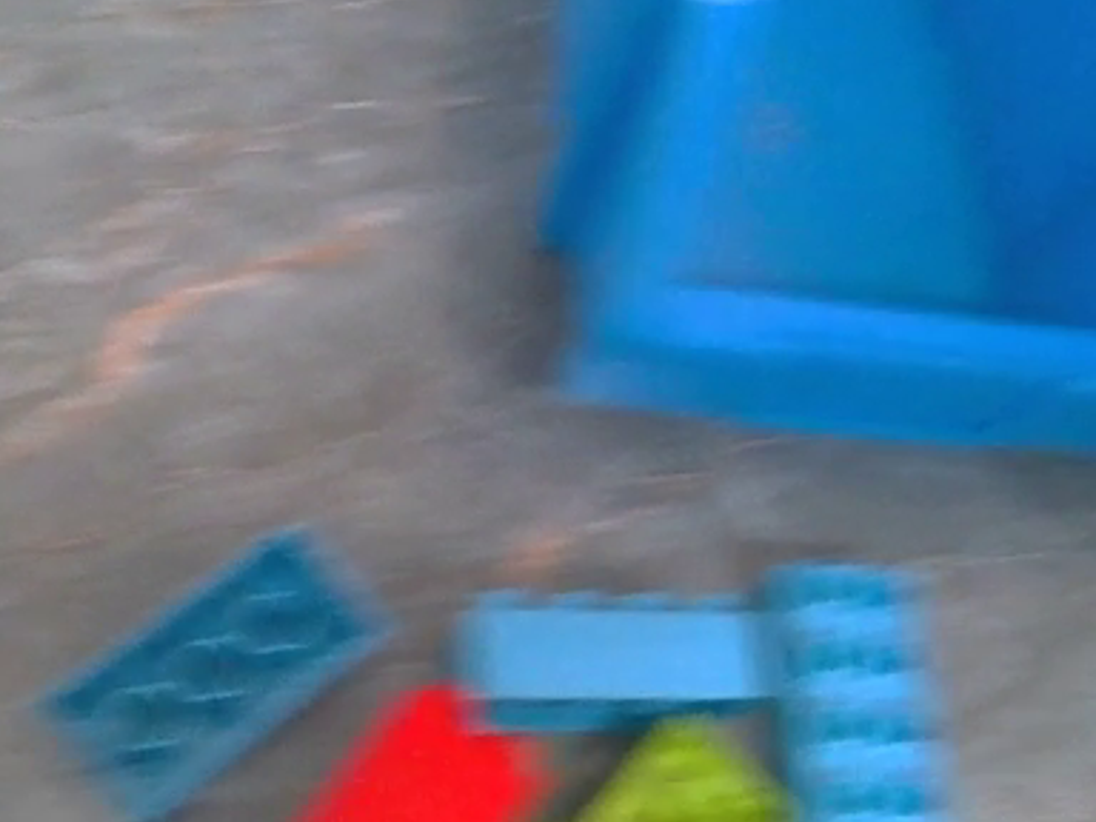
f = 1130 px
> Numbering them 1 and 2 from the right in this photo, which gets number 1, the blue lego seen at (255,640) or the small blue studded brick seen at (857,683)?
the small blue studded brick
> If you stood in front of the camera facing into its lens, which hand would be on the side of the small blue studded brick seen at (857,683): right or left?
left
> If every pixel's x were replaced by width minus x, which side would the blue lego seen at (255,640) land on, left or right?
right
